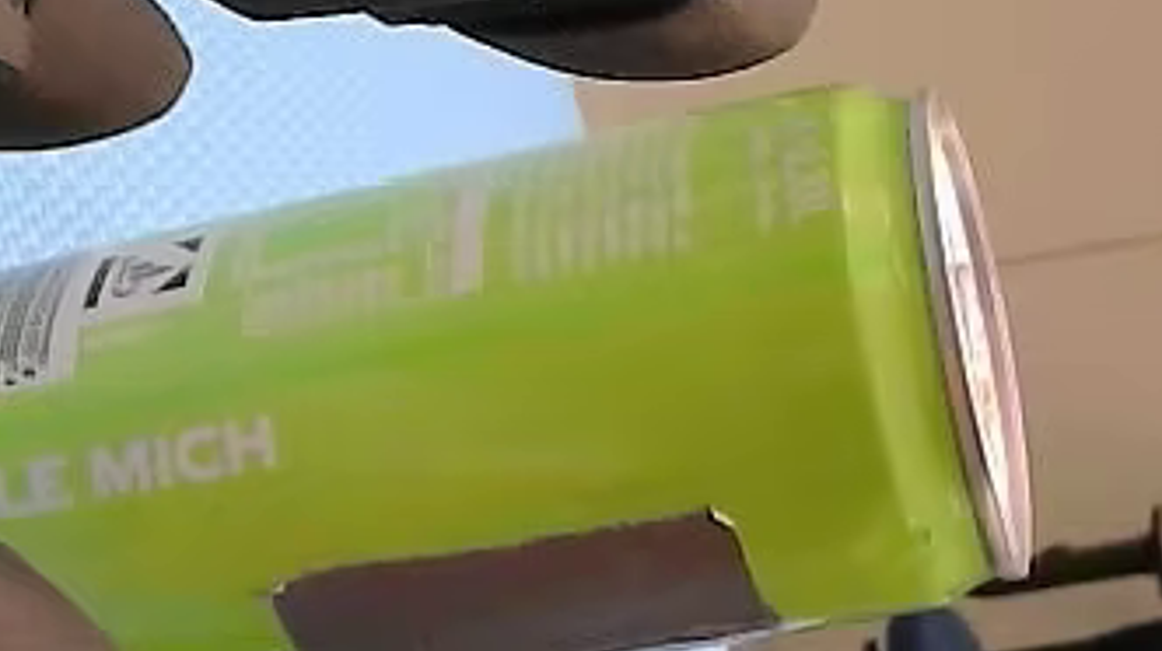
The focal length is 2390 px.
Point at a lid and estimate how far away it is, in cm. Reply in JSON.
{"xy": [964, 278], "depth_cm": 23.6}
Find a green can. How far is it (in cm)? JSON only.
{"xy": [666, 383], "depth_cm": 23.0}
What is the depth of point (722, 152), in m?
0.238
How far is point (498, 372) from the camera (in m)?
0.235
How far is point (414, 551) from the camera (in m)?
0.241
